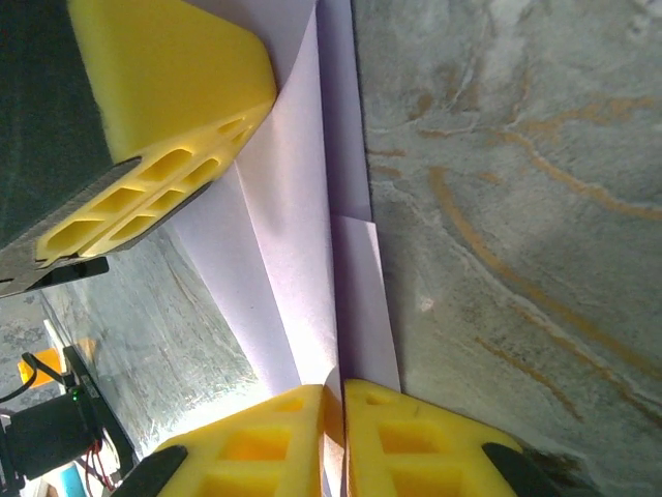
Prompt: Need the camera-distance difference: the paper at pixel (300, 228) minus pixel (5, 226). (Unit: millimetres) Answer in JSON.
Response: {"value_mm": 28}

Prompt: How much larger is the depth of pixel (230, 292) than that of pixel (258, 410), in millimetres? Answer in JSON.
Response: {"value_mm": 55}

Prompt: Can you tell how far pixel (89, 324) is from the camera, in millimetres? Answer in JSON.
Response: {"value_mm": 346}

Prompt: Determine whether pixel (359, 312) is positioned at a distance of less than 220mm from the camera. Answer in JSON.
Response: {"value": true}

